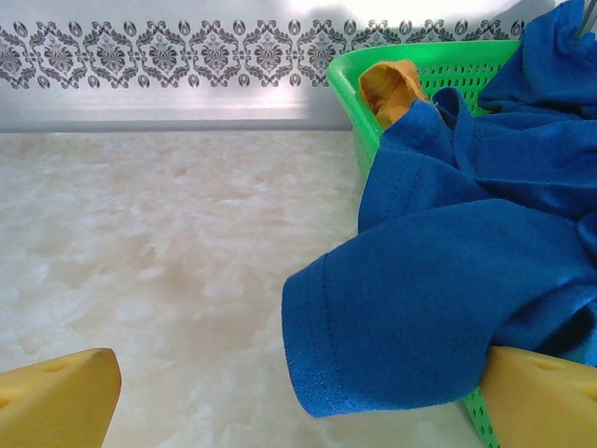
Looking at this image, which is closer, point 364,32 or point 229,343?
point 229,343

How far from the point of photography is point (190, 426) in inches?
7.20

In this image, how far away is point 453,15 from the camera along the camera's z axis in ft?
1.25

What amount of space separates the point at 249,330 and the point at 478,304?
0.16m

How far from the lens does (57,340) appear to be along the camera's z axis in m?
0.22

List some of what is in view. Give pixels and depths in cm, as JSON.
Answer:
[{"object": "green basket", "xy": [420, 52], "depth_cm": 32.9}, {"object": "mustard garment", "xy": [392, 85], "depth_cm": 23.0}, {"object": "inside-out t-shirt", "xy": [449, 271], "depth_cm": 10.3}]

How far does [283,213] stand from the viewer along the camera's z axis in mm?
308

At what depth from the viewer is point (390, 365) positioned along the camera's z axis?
10.0 cm

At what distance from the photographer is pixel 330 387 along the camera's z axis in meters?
0.11

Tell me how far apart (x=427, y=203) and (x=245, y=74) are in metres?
0.35

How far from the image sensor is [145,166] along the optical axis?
0.36m

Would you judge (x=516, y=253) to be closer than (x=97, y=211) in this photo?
Yes

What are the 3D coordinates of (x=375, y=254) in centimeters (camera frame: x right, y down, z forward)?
(2.5, 0.9, 11.9)

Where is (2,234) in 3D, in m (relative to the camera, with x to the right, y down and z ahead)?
(-0.237, 0.005, 0.291)

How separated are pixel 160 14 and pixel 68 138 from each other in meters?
0.17

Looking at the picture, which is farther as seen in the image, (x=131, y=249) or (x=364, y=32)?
(x=364, y=32)

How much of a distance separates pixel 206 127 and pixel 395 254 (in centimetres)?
38.0

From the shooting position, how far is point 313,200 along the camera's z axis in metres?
0.32
